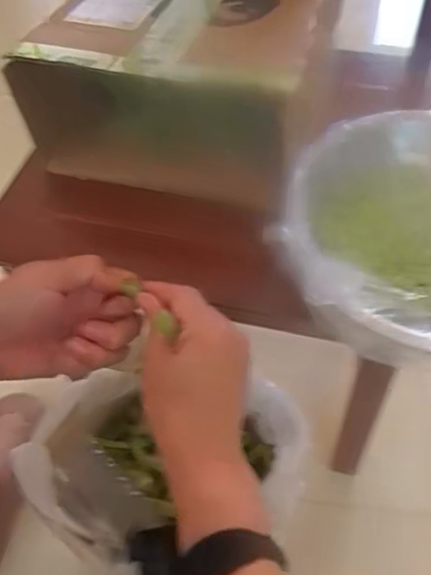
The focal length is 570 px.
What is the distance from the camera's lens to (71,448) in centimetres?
59.2

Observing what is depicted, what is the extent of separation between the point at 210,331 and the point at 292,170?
0.195 metres

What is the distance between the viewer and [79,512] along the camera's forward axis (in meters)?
0.576

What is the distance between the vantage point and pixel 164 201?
1.773 feet

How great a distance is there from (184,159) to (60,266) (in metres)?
0.181

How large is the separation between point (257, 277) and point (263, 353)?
1.503 ft

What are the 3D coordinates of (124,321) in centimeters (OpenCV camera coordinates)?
(-6.0, 2.1, 39.7)

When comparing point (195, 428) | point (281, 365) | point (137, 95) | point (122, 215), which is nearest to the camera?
point (195, 428)

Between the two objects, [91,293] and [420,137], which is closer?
[91,293]

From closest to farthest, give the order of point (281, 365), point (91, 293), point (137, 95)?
point (91, 293), point (137, 95), point (281, 365)

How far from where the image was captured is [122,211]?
1.790 feet

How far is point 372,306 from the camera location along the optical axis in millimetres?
406

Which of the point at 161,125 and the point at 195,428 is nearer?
the point at 195,428

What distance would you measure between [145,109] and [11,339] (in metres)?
0.235

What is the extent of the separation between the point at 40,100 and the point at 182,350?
295 mm

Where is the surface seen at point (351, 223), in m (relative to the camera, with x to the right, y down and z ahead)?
(0.118, -0.056, 0.485)

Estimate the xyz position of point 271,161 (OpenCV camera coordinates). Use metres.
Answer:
(0.050, -0.112, 0.494)

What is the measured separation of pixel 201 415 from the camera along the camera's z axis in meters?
0.352

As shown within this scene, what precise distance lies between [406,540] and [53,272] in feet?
1.936

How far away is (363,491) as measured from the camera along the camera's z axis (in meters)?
0.777

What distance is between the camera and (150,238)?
0.537m

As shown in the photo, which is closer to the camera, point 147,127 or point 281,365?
point 147,127

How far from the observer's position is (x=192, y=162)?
0.522 metres
